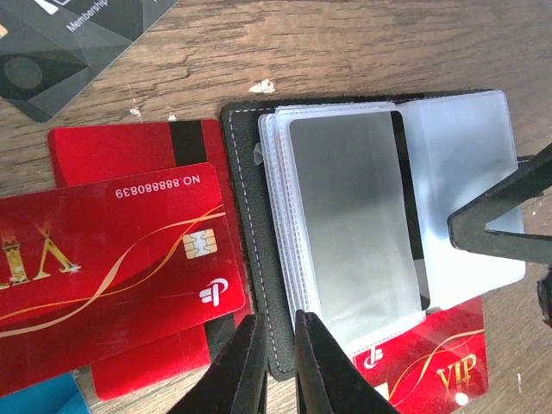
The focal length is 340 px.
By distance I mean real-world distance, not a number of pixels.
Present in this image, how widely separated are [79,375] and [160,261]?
0.041 metres

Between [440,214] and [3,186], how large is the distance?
161 mm

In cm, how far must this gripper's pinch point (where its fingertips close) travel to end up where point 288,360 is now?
3.9

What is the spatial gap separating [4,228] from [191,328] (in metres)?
0.063

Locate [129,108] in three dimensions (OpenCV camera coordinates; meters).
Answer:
(-0.049, -0.033, 0.110)

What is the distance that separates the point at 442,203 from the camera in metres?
0.152

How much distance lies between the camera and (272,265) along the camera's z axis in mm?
125

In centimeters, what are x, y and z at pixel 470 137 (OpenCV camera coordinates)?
(8.9, -3.4, 15.7)

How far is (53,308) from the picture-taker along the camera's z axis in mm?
98

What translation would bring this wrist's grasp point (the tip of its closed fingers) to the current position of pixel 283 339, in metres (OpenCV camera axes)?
(0.001, 0.014, 0.031)

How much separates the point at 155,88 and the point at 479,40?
176mm

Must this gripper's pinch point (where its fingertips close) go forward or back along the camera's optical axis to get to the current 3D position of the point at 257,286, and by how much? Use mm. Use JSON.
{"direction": "forward", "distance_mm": 29}

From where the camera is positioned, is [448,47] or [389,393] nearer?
[389,393]

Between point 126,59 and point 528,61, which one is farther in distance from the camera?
point 528,61

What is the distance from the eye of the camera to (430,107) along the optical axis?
149 mm

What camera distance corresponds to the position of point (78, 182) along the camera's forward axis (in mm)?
102

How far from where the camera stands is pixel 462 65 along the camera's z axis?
179 millimetres

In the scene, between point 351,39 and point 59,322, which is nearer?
point 59,322

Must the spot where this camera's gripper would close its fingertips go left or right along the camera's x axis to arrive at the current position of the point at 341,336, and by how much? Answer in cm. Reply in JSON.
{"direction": "right", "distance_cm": 2.2}

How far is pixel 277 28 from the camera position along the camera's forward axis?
0.435 ft

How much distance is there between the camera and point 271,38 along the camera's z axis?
0.132 m

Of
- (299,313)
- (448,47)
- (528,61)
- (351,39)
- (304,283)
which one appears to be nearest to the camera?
(299,313)

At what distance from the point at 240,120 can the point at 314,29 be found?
55 mm

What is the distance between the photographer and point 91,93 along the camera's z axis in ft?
0.345

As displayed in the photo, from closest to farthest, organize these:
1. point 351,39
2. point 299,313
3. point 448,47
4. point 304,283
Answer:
point 299,313 → point 304,283 → point 351,39 → point 448,47

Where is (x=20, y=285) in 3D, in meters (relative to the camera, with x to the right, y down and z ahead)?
(-0.074, 0.021, 0.095)

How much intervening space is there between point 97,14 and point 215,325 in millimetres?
109
